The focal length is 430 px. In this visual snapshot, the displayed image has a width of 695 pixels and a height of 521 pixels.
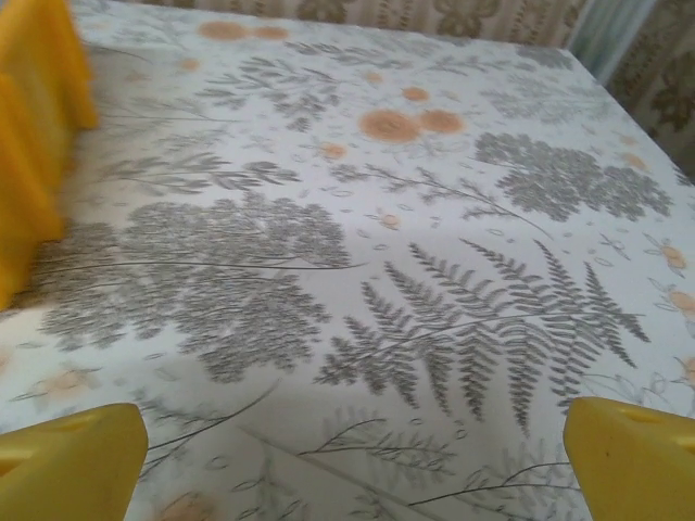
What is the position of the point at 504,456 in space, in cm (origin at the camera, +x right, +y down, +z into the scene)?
(5.6, 7.2, 15.4)

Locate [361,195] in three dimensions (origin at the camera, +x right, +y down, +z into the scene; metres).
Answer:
(0.006, -0.036, 0.239)

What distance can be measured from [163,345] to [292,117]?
17.7 cm

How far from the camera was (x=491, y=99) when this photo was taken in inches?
13.28

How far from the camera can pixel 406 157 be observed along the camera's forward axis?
0.269 metres

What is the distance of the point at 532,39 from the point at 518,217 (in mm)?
306

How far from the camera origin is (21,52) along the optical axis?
0.168 m

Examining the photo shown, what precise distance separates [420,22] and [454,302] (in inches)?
13.53

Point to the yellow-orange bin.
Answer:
(33, 121)

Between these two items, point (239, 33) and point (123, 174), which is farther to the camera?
point (239, 33)

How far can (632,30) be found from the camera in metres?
0.408

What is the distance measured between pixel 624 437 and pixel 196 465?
0.125m

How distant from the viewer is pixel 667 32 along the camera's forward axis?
1.233 feet

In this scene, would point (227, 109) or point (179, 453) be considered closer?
point (179, 453)

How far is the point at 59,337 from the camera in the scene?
0.531 feet

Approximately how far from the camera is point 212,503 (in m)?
0.133

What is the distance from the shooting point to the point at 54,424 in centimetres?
8.0

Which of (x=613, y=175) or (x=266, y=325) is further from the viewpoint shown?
(x=613, y=175)
